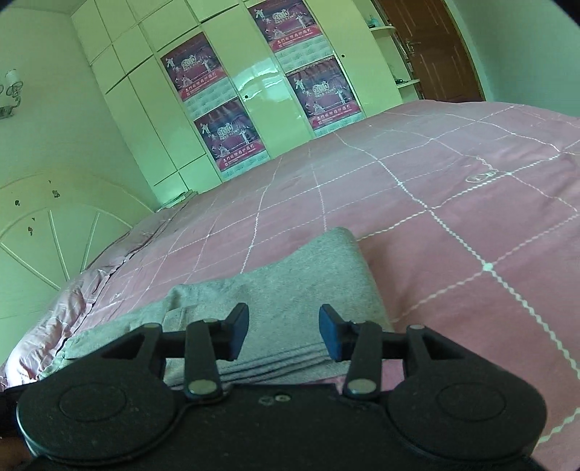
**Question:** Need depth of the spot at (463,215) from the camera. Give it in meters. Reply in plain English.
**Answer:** Seen from the camera, the spot at (463,215) lies at a depth of 0.255 meters.

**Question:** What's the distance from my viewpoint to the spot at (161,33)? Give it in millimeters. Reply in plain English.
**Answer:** The distance from the camera to the spot at (161,33) is 1393 millimeters.

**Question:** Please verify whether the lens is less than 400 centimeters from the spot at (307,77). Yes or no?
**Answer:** yes

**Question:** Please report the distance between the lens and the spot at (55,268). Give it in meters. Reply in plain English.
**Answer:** The camera sees the spot at (55,268) at a depth of 0.935 meters.

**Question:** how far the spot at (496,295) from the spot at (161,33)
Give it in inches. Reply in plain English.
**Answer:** The direct distance between the spot at (496,295) and the spot at (161,33) works out to 91.6 inches.

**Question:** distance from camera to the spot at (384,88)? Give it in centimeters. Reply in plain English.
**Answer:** Looking through the camera, the spot at (384,88) is about 160.5 centimeters away.

